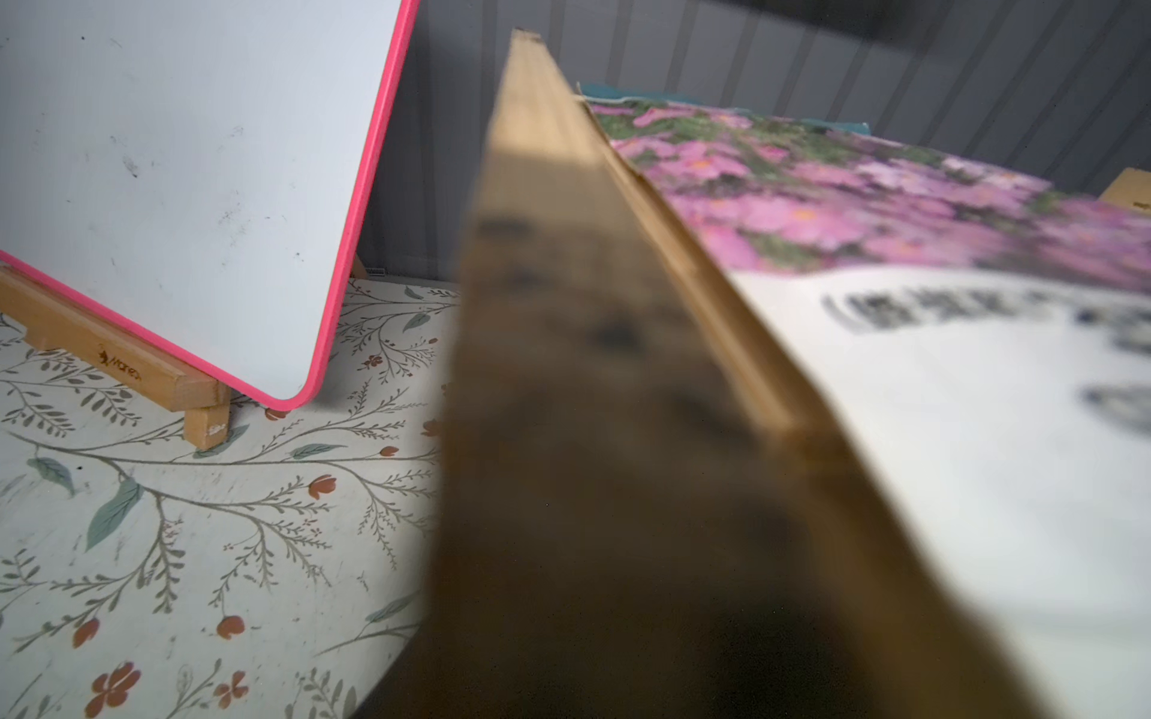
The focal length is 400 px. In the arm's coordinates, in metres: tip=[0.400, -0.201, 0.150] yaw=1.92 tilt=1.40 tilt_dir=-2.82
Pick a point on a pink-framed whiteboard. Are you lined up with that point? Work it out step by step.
Pink-framed whiteboard: at (193, 126)
Where the gripper would land if lowered vertically: below the image
Gap right in the image ≈ -0.220 m
Gap up in the image ≈ 0.206 m
Image right, in the arm's axes = (cos(yaw), sin(yaw)) = (cos(1.92), sin(1.92)) = (-0.342, 0.940)
Image up, in the arm's axes = (-sin(yaw), cos(yaw)) = (-0.940, -0.342)
Move = gap right × image right + gap up × image up = -0.220 × (-0.342, 0.940) + 0.206 × (-0.940, -0.342) = (-0.118, -0.277) m
New position = tip + move = (0.400, -0.201) + (-0.118, -0.277) = (0.282, -0.478) m
Distance to move = √((-0.118)² + (-0.277)²) = 0.301 m
Lined up (within 0.02 m)? 0.301 ≥ 0.02, so no
